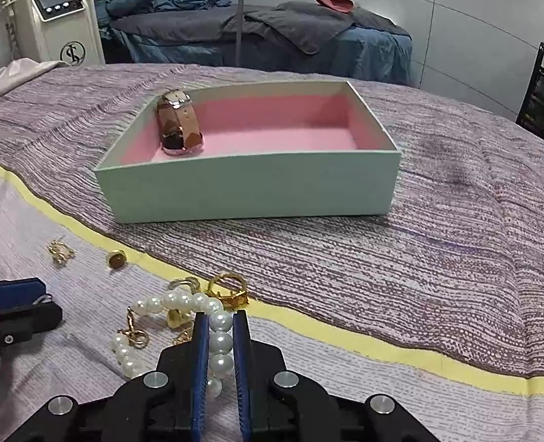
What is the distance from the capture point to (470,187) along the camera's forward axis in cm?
23.0

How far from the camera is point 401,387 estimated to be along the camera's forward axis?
0.119 metres

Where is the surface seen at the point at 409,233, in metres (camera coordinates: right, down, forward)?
(0.094, 0.007, 0.196)

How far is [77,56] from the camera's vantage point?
112.2cm

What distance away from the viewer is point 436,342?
13.4 centimetres

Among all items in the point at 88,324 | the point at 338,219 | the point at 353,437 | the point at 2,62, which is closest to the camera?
the point at 353,437

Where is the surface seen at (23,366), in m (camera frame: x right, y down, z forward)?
(-0.132, 0.079, 0.114)

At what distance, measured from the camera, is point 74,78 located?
49.8cm

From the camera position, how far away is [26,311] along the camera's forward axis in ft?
0.401

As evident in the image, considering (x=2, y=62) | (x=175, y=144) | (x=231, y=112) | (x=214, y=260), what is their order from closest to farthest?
1. (x=214, y=260)
2. (x=175, y=144)
3. (x=231, y=112)
4. (x=2, y=62)

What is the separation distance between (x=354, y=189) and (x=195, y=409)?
0.161 m

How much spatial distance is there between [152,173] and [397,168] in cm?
15.3

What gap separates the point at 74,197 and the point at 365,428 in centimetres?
27.4

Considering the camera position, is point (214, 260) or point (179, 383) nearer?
point (179, 383)

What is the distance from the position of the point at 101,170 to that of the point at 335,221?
0.160m

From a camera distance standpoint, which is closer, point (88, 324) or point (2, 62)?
point (88, 324)

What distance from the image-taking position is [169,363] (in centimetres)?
8.2

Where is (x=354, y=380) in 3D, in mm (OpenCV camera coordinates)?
(40, 70, 125)

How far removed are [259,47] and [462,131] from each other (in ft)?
2.326

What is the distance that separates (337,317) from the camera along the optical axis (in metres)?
0.152

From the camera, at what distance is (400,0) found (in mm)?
1031

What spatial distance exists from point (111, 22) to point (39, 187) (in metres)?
1.850

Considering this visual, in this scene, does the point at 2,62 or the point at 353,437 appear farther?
the point at 2,62
